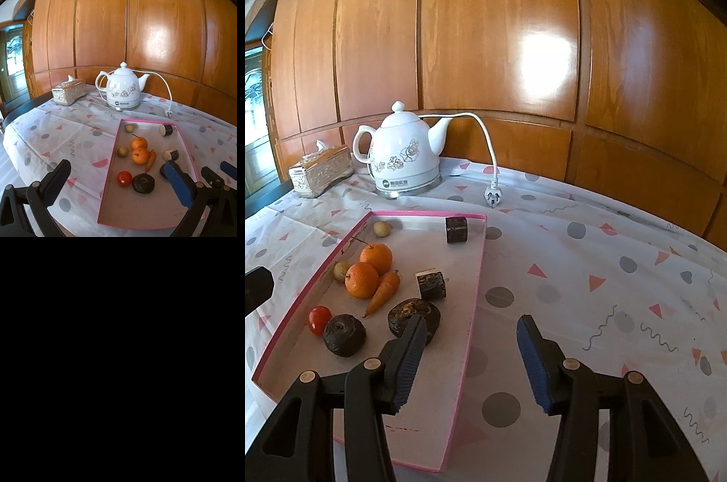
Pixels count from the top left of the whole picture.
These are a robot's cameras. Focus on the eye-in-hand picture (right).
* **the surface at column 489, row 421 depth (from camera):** 13.2 cm.
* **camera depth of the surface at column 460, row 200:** 41.2 cm.
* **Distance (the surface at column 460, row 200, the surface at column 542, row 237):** 17.1 cm.
